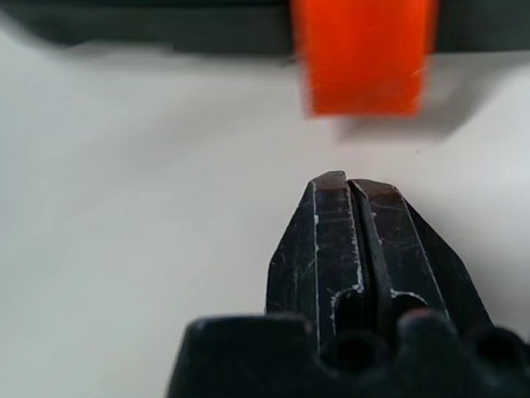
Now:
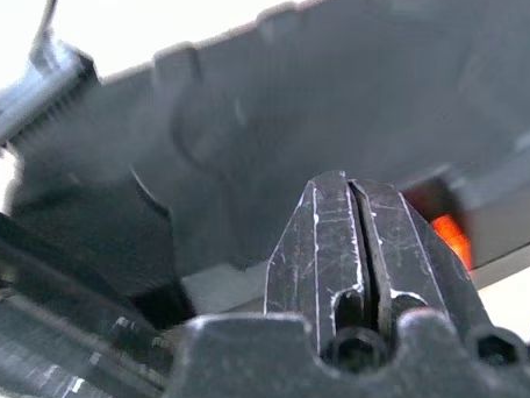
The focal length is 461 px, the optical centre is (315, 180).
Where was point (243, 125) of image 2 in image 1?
out of view
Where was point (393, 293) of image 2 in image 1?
on the gripper
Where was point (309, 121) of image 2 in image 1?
out of view
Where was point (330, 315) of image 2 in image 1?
on the gripper
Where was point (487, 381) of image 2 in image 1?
on the gripper
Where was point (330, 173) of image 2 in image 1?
moved
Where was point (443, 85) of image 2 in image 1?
out of view
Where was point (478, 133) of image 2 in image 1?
out of view
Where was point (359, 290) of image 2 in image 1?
on the gripper
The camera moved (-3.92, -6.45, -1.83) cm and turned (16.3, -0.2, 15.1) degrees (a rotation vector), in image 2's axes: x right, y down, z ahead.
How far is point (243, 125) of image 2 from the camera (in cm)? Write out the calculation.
Same point in image 1: out of view, so can't triangulate
Depth: about 17.5 cm
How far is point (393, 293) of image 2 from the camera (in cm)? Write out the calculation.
Same point in image 1: it moves with the camera, so can't triangulate
Depth: about 6.2 cm
